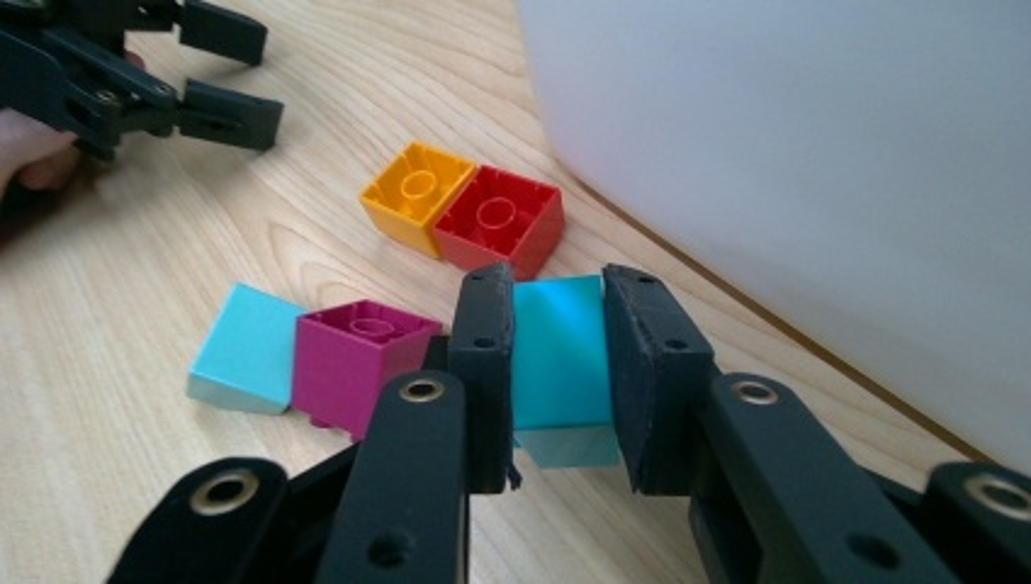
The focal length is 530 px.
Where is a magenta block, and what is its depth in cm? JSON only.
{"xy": [363, 341], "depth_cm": 14.8}
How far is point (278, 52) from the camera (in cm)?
30.1
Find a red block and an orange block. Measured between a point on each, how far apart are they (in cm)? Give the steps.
Red block: pixel (502, 220), depth ≈ 17.8 cm
Orange block: pixel (417, 186), depth ≈ 19.1 cm
Gap in the image plane ≈ 3.4 cm
Depth gap = 19.1 - 17.8 = 1.3 cm
Distance = sqrt(gap in the image plane^2 + depth gap^2) = sqrt(3.4^2 + 1.3^2) = 3.6 cm
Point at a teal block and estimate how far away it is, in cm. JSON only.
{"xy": [241, 371], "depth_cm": 15.6}
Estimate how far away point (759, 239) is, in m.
0.128
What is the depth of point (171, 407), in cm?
18.1
